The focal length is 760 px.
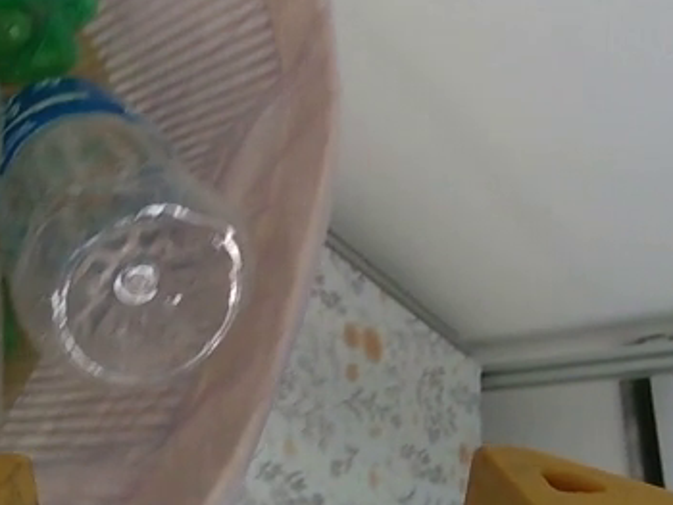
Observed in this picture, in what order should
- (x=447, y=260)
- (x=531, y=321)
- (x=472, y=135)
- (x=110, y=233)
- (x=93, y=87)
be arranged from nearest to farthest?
(x=110, y=233) → (x=93, y=87) → (x=472, y=135) → (x=447, y=260) → (x=531, y=321)

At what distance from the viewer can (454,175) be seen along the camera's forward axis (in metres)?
0.775

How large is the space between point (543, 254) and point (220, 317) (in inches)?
29.28

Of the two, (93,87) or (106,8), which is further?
(106,8)

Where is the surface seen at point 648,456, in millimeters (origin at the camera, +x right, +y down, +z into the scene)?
(385, 252, 1014)

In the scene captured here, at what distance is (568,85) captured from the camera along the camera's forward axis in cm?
65.4

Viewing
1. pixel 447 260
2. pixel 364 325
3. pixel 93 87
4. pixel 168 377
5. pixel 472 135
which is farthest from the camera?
pixel 447 260

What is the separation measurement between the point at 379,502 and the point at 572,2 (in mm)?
501

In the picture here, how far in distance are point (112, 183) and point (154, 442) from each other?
66 mm

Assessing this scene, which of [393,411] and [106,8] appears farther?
[393,411]

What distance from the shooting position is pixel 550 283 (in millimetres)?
958

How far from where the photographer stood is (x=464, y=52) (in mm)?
625

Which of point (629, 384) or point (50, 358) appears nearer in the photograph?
point (50, 358)

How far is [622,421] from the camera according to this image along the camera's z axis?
41.32 inches

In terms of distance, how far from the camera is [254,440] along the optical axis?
18.9 centimetres

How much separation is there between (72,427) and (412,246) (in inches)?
28.29

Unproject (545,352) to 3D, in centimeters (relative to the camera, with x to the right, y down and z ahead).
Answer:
(27.5, 13.2, 106.6)

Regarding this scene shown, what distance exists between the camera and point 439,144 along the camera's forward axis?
0.732m

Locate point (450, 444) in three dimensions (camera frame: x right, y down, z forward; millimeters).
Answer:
(132, 227, 937)

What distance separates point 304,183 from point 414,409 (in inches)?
26.79

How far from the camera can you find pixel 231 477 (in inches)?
7.04

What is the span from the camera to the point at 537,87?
658mm

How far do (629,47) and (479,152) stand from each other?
172 millimetres
